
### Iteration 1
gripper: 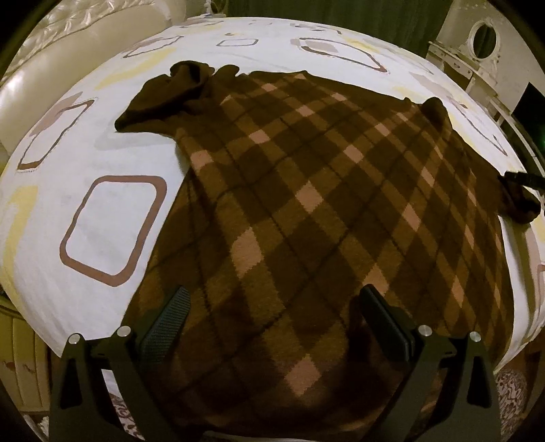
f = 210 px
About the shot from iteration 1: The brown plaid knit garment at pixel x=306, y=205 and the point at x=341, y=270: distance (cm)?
5.2


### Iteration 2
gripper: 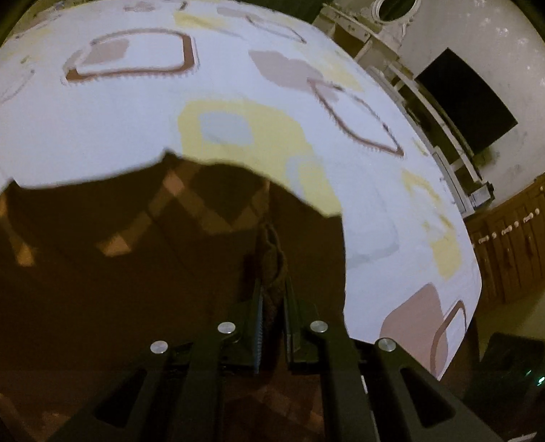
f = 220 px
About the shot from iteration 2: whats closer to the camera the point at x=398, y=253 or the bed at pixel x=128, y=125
bed at pixel x=128, y=125

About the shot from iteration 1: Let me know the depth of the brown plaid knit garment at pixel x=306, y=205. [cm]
14.7


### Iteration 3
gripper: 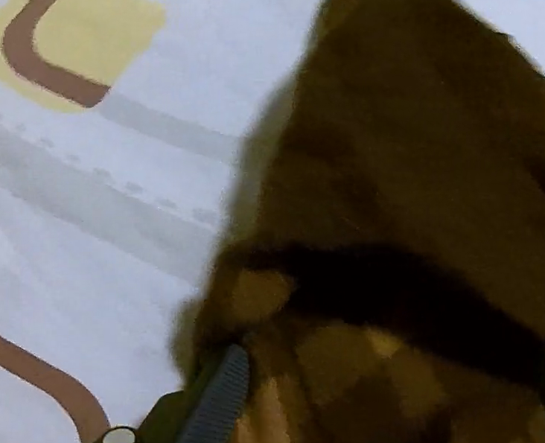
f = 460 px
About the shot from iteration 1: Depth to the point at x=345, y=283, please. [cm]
12.1

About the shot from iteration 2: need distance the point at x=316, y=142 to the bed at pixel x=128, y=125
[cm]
25.0

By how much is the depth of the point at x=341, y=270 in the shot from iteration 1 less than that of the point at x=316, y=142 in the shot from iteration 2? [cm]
17.7

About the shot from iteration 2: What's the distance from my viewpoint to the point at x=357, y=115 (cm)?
42.6

